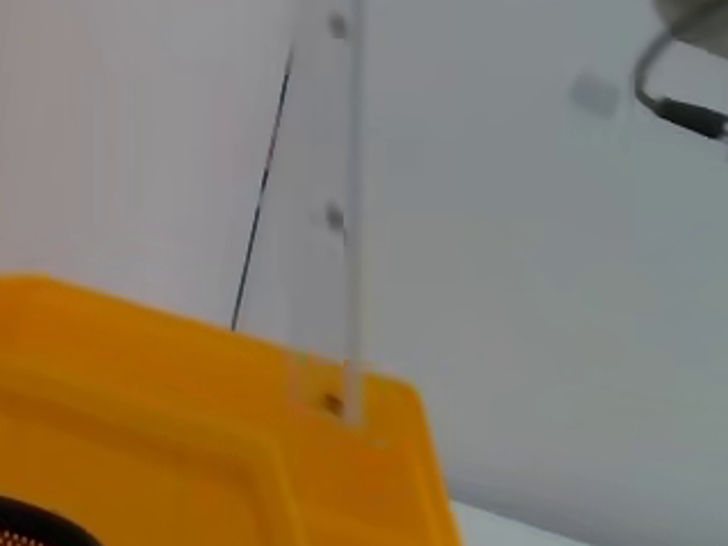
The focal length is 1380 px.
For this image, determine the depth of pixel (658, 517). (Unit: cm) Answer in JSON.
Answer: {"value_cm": 82}
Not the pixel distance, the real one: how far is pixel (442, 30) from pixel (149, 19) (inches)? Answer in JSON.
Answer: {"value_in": 8}
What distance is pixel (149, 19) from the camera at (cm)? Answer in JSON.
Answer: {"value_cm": 74}
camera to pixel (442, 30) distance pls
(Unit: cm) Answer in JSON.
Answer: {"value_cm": 86}
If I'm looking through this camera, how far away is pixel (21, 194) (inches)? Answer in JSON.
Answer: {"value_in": 27}
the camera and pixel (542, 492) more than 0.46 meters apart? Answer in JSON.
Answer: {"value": true}
